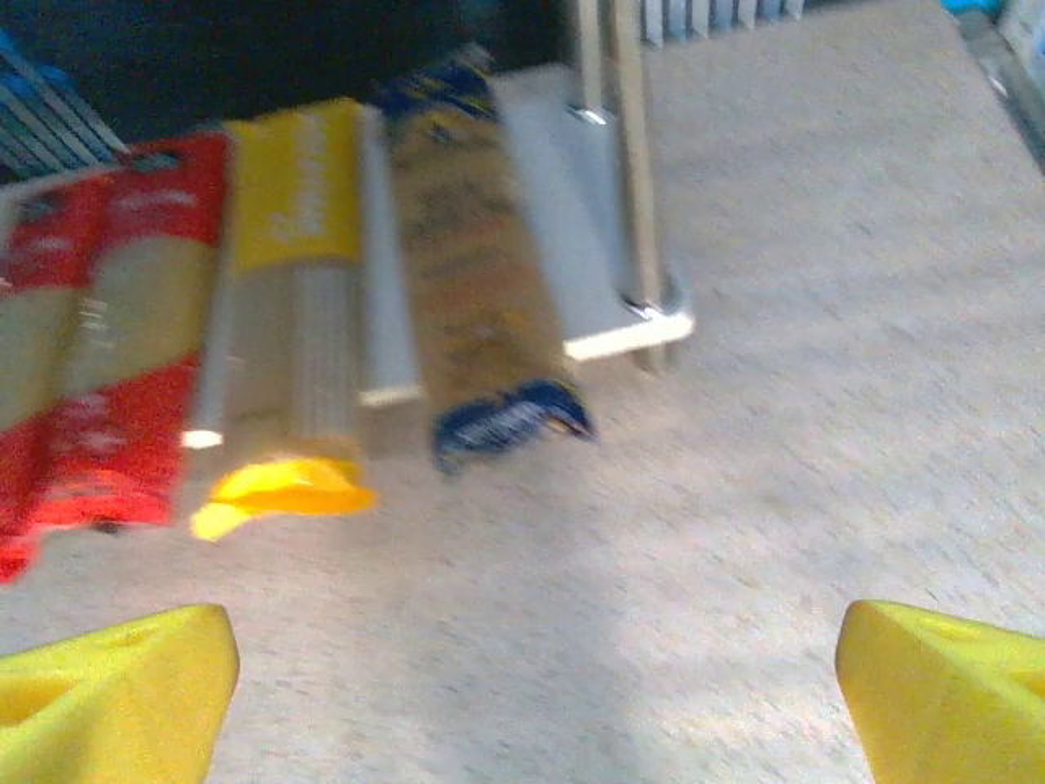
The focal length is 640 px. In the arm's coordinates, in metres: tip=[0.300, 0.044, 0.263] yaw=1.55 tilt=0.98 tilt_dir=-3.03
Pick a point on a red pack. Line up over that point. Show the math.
Red pack: pixel (115, 440)
Where the gripper would land: (632, 718)
Offset right in the image ~ -0.248 m
Offset up in the image ~ 0.126 m
Image right, in the arm's axes = (cos(yaw), sin(yaw)) = (cos(1.55), sin(1.55)) = (0.021, 1.000)
Image up, in the arm's axes = (-sin(yaw), cos(yaw)) = (-1.000, 0.021)
Move = offset right * image right + offset up * image up = -0.248 * (0.021, 1.000) + 0.126 * (-1.000, 0.021) = (-0.131, -0.245) m
Target = tip + move = (0.300, 0.044) + (-0.131, -0.245) = (0.169, -0.201) m
Length of the move = sqrt((-0.131)**2 + (-0.245)**2) = 0.278 m
Lined up before the move (within 0.02 m)? 0.278 >= 0.02, so no
